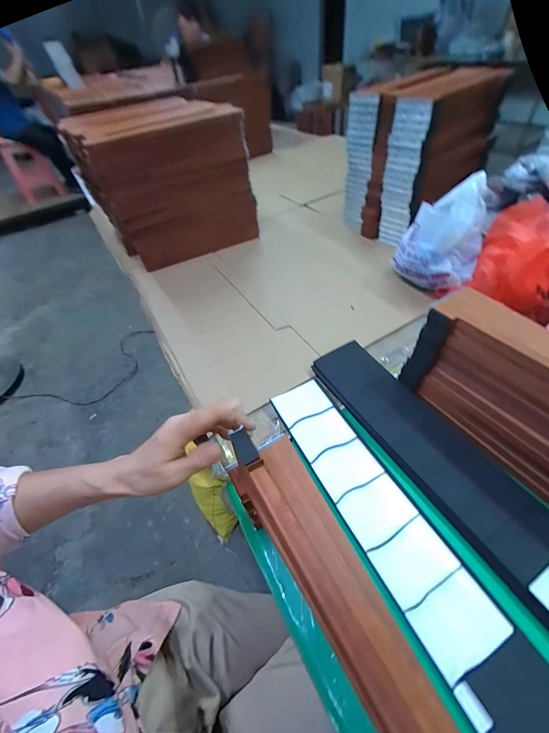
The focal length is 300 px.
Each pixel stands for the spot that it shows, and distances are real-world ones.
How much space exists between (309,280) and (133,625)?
0.823m

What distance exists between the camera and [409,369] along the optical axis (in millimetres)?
484

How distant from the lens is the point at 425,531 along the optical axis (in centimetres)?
37.5

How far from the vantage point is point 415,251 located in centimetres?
61.3

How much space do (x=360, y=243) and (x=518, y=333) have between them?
0.620 metres

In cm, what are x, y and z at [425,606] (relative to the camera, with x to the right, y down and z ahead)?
(16.6, 26.5, 32.8)

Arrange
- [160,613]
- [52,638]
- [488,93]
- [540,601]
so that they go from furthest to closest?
1. [488,93]
2. [160,613]
3. [540,601]
4. [52,638]

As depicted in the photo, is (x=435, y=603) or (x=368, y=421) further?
(x=368, y=421)

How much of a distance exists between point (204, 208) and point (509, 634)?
961 millimetres

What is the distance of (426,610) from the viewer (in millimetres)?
326

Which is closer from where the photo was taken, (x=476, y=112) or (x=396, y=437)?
(x=396, y=437)

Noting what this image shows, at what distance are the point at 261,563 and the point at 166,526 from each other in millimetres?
822

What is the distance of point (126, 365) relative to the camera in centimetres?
159.7

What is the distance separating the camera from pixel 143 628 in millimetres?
371

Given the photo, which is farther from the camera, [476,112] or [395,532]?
[476,112]

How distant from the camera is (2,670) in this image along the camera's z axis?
159mm

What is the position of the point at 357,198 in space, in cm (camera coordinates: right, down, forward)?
(24.0, -48.6, 85.9)

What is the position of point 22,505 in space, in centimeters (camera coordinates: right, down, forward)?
(-23.8, 13.1, 28.0)

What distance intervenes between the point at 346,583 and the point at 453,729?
0.323 feet

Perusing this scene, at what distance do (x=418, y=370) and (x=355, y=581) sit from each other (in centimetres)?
32.3

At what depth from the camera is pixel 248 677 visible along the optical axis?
412mm

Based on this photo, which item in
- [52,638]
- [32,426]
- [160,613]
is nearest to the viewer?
[52,638]

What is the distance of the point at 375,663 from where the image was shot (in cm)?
18.3
